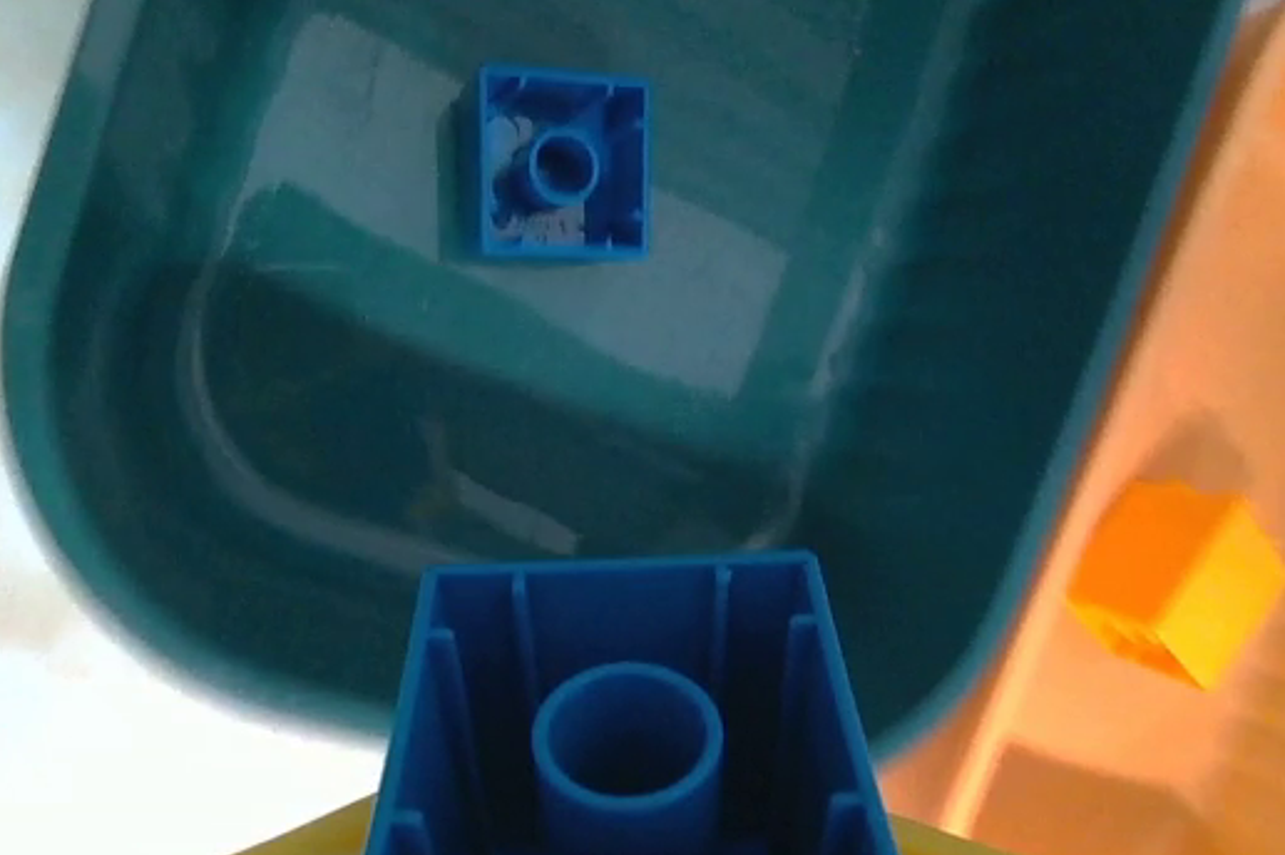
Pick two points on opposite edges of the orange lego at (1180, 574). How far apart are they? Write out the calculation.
True span ≈ 5.0 cm
Opposite edges: (1129, 660), (1229, 494)
Span in pixels = sqrt((1229 - 1129)^2 + (660 - 494)^2) = 194 px
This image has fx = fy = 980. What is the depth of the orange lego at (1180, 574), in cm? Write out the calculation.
Depth = focal length * true span / span in pixels = 980 * 5.0 / 194 = 25.3 cm
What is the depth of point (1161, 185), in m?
0.17
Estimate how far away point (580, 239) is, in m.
0.19
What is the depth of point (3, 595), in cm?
17.8
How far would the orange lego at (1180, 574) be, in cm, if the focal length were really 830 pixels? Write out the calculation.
Depth = focal length * true span / span in pixels = 830 * 5.0 / 194 = 21.4 cm
